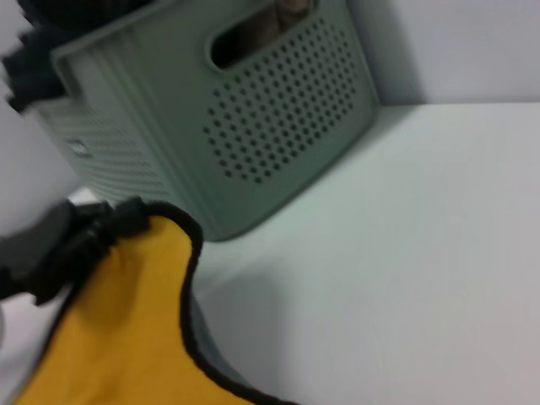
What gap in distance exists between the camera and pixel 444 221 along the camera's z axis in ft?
1.097

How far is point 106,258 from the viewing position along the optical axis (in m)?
0.308

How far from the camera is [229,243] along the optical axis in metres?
0.437

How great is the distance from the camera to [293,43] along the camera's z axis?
16.86 inches

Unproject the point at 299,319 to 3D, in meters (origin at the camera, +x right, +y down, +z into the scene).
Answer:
(0.014, 0.071, 0.315)

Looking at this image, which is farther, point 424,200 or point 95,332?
point 424,200

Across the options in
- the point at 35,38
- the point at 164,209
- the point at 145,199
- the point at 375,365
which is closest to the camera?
the point at 375,365

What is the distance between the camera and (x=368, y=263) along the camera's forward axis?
1.087 feet

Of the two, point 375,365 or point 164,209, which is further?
point 164,209

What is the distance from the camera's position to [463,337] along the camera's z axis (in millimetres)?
252

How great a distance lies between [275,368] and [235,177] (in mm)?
179

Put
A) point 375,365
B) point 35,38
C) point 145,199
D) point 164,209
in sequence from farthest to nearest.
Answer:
point 145,199 → point 35,38 → point 164,209 → point 375,365

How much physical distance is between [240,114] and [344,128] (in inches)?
4.71

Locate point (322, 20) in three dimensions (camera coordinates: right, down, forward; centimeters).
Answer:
(4.1, -15.9, 44.7)

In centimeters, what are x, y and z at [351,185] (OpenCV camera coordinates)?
(6.4, -1.6, 43.1)

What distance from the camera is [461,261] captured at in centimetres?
29.7

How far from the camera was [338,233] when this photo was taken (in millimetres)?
376

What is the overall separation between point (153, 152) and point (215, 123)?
53 millimetres

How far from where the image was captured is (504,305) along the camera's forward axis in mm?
258

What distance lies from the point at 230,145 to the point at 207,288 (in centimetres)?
11.6

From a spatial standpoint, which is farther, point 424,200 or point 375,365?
point 424,200

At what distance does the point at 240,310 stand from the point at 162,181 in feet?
0.420

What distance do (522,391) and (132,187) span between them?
0.359m
